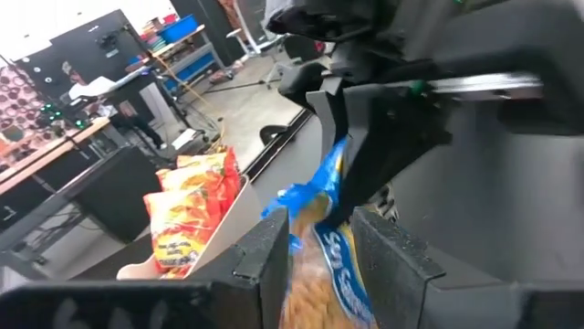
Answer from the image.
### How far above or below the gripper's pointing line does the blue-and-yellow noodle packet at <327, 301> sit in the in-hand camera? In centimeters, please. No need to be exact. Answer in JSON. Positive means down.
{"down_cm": 5}

